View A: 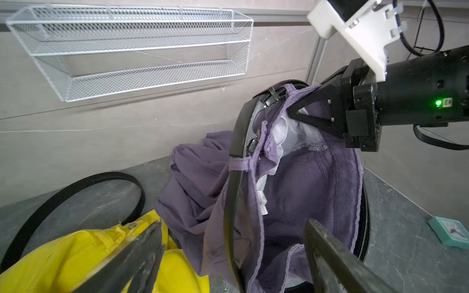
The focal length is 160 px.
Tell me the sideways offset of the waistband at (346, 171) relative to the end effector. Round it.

Lining my fingers up with the waistband at (346, 171) takes a sideways move of 14 cm to the right.

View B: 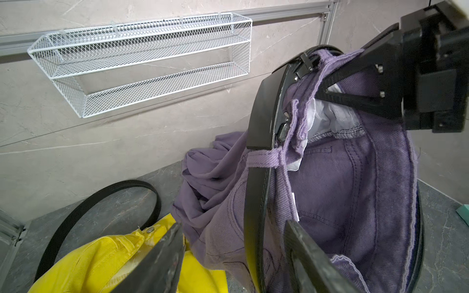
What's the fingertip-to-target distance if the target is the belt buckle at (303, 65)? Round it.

The straight-line distance between the gripper tips and the belt buckle at (303, 65) is 12 cm.

